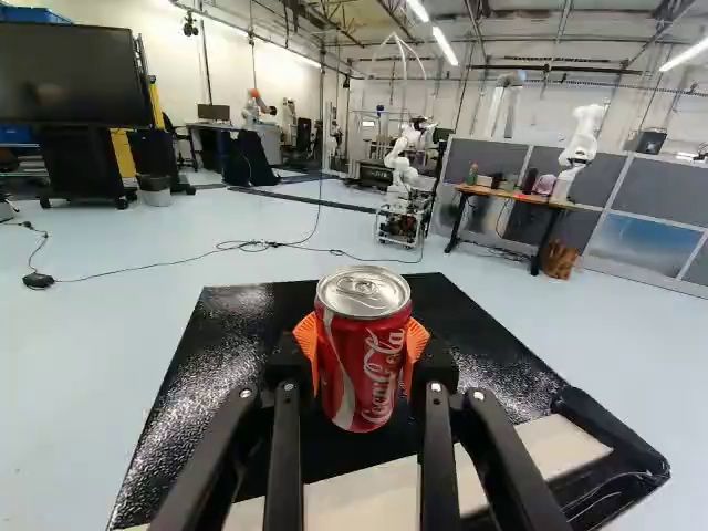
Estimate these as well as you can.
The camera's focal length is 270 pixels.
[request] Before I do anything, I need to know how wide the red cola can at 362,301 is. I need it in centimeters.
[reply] Around 5.1 centimeters
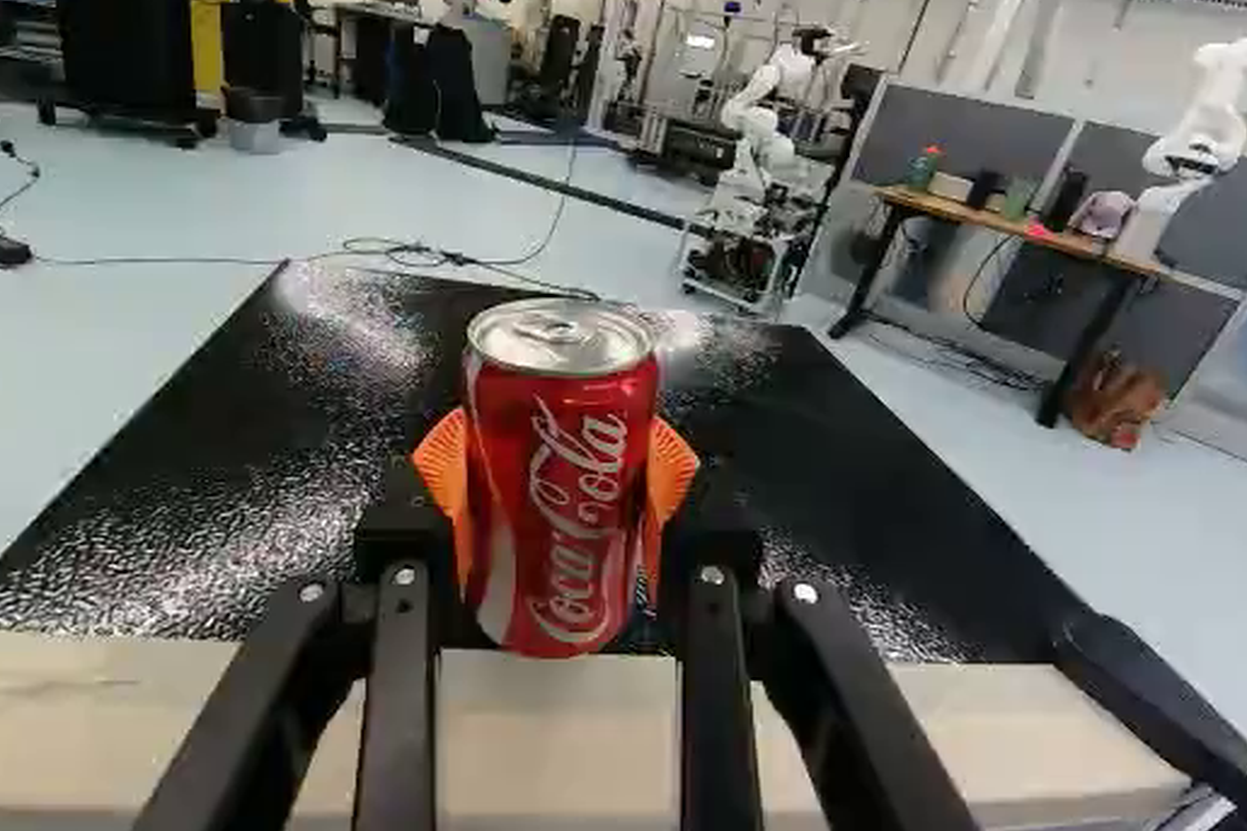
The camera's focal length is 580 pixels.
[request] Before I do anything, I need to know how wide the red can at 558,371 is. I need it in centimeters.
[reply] Around 4.9 centimeters
